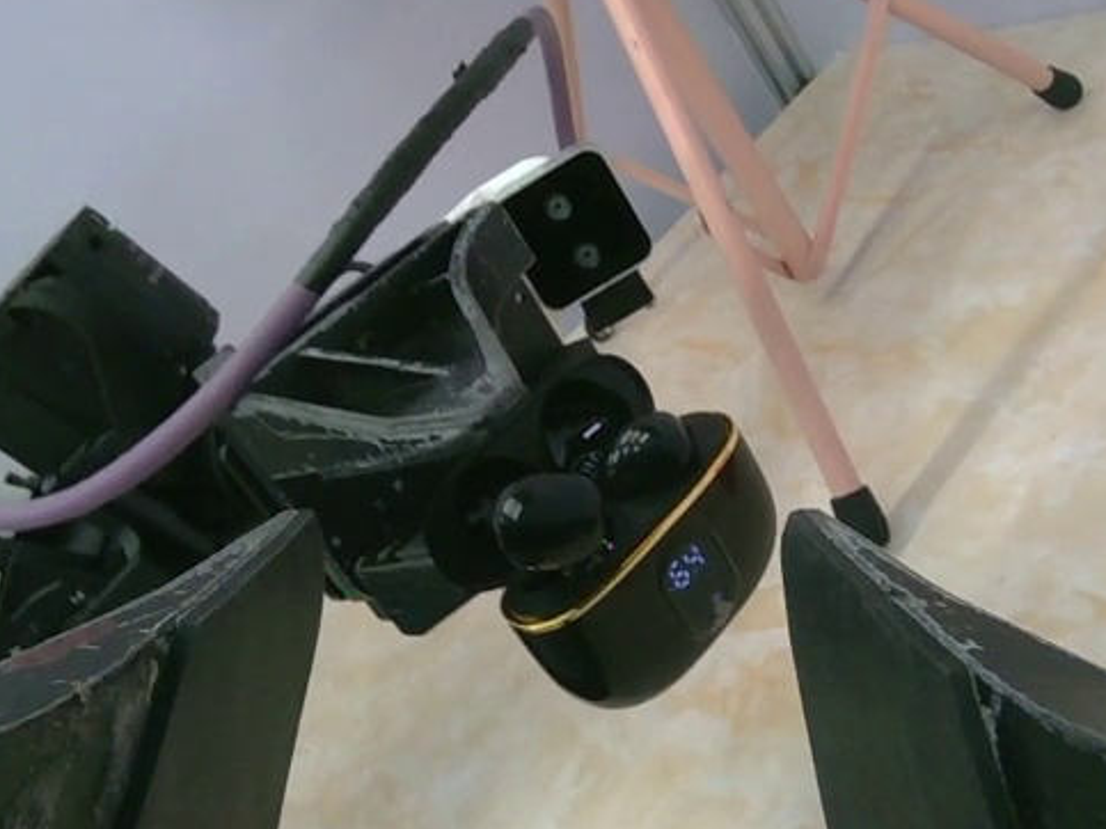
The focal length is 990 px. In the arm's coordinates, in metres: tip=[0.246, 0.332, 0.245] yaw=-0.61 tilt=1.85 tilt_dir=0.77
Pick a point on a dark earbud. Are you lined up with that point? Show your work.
Dark earbud: pixel (548, 514)
Going straight down, the gripper lands at: (616, 607)
Gap right in the picture ≈ -0.002 m
Gap up in the picture ≈ 0.007 m
Picture right, in the arm's axes = (cos(yaw), sin(yaw)) = (cos(-0.61), sin(-0.61)) = (0.820, -0.573)
Picture up, in the arm's axes = (-sin(yaw), cos(yaw)) = (0.573, 0.820)
Move = gap right · picture right + gap up · picture up = -0.002 · (0.820, -0.573) + 0.007 · (0.573, 0.820) = (0.002, 0.007) m
Target = tip + move = (0.246, 0.332) + (0.002, 0.007) = (0.248, 0.339) m
Length of the move = √(0.002² + 0.007²) = 0.007 m
Lined up (within 0.02 m)? 0.007 < 0.02, so yes
